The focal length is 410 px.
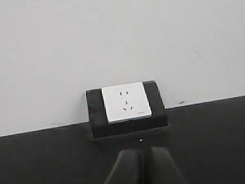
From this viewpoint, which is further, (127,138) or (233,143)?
(127,138)

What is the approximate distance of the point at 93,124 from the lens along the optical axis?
0.767m

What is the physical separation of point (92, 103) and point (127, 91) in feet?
0.247

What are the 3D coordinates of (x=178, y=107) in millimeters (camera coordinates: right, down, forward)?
(122, 33, 873)

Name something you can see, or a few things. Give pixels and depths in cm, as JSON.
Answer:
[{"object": "socket", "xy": [126, 103], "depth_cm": 79.3}]

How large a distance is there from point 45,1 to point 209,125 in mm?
388

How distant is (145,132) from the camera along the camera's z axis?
76.7cm

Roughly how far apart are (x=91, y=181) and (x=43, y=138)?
202mm

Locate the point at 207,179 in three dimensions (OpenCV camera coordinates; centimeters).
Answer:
(12.5, 12.8, 59.6)

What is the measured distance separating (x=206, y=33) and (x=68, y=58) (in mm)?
291

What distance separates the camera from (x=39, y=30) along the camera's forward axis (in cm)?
77.8

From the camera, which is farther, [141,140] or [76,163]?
[141,140]

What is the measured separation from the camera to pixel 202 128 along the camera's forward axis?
0.758 m

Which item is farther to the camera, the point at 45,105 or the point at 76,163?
the point at 45,105

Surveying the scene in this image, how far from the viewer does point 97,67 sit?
32.39 inches

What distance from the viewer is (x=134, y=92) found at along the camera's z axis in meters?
0.813

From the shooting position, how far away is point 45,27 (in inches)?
30.60

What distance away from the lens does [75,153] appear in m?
0.720
